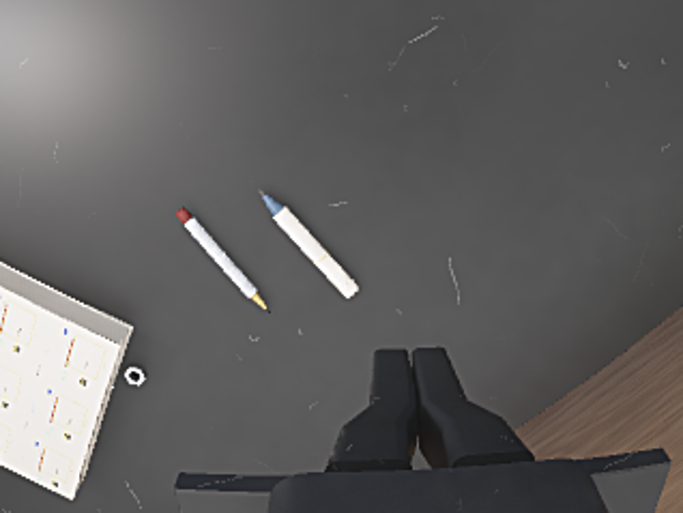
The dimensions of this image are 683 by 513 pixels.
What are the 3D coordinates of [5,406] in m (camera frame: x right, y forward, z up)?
(-0.238, 0.377, -0.109)

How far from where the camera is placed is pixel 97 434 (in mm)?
417

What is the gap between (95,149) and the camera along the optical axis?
351 mm

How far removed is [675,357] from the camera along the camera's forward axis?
636 millimetres

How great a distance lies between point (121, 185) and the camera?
35.9cm

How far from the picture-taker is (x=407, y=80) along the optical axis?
34.4 cm

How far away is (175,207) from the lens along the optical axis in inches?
14.35

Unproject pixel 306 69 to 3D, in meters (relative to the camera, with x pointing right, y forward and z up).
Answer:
(-0.021, 0.340, 0.109)

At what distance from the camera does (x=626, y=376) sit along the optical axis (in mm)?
674

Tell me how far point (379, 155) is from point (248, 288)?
0.115 m

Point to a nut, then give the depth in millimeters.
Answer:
(134, 378), 398 millimeters

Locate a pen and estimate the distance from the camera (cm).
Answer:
[310, 245], 36.4 cm

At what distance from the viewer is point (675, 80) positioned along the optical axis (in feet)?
1.130
